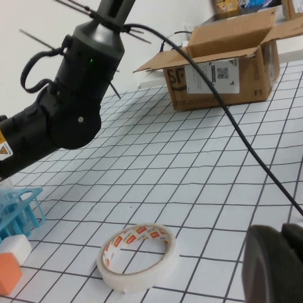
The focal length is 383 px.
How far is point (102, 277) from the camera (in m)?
0.44
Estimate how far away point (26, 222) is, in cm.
56.5
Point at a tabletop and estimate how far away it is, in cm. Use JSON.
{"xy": [177, 171], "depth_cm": 60.7}
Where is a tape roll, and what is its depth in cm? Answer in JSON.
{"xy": [138, 255], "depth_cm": 45.1}
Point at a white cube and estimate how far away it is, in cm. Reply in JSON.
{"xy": [16, 248], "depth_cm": 49.6}
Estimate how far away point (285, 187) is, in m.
0.49
